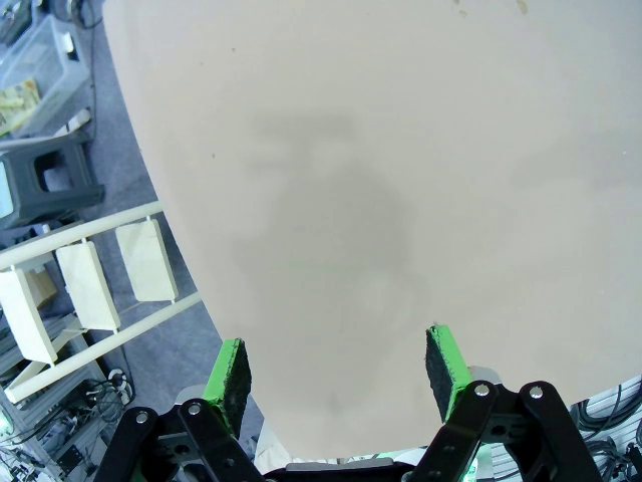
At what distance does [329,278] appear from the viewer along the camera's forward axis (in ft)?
1.061

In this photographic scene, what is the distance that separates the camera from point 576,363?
11.74 inches

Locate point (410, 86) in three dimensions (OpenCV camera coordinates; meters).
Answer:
(0.070, -0.124, 0.259)

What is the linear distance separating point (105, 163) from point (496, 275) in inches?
57.78

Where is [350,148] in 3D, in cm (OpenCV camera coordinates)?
(2.4, -7.8, 28.4)

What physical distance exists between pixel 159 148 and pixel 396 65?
0.743 ft

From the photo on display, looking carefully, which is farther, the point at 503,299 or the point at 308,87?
the point at 503,299

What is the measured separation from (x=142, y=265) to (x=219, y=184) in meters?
1.020

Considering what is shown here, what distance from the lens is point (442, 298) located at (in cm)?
30.7

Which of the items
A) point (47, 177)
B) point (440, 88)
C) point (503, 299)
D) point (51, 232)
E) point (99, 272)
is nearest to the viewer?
point (440, 88)

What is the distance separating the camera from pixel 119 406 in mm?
1603

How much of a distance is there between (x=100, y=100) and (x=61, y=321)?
108.8 centimetres

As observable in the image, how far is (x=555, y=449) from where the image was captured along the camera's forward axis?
0.068 m

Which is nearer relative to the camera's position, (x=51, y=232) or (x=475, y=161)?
(x=475, y=161)

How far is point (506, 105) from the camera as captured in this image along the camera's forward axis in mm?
246

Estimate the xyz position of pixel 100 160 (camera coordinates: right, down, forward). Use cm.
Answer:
(-90.3, -35.3, 127.9)

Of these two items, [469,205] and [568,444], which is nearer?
[568,444]

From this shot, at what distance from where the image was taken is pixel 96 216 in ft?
4.479

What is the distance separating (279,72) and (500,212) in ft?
0.704

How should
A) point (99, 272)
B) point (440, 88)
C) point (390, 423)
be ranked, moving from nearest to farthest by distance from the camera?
1. point (440, 88)
2. point (390, 423)
3. point (99, 272)

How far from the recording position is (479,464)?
20.27 inches

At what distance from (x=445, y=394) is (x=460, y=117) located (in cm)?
22.1

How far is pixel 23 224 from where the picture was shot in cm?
109.8
